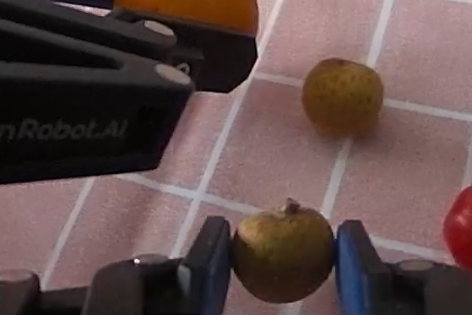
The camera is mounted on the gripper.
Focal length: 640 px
Operator: If the photo were rotated 360 degrees, which side would the yellow fruit at x=344, y=93 end up on, right or left?
Robot: right
Operator: Could the gripper sweep through the whole right half of the photo and hit the yellow fruit at x=344, y=93?
Robot: yes
